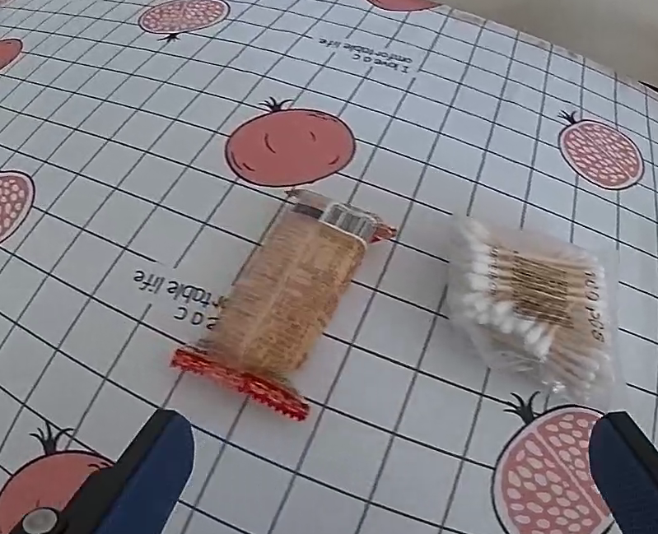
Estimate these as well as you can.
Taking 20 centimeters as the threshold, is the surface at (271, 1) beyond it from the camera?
yep
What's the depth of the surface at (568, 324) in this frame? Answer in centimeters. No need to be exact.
Maybe 18 centimeters.
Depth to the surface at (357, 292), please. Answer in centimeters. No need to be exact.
About 23 centimeters from the camera.
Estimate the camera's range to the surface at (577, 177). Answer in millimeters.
The camera is 278 millimeters from the surface at (577, 177).
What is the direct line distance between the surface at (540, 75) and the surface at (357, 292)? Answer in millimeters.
Around 241 millimeters, point to point.
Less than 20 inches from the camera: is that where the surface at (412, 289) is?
yep
